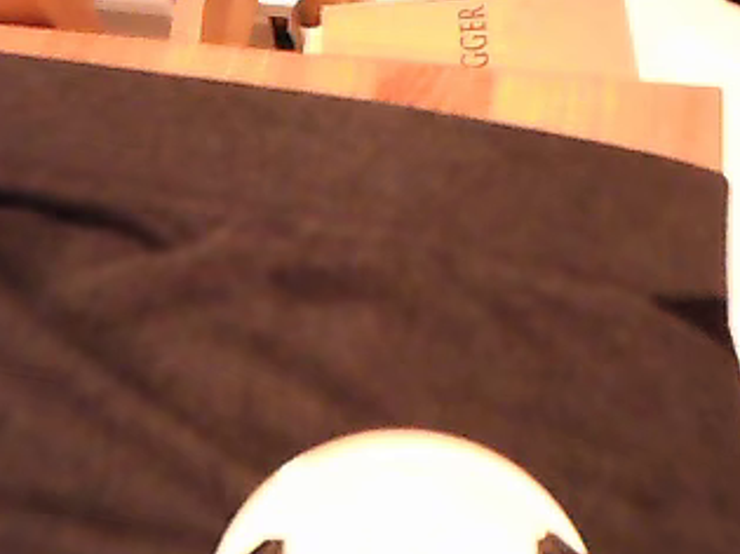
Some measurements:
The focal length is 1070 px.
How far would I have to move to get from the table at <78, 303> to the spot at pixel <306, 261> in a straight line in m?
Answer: 0.075
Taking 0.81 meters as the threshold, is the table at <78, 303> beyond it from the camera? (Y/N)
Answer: N
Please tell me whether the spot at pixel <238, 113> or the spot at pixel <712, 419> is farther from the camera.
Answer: spot at pixel <238, 113>
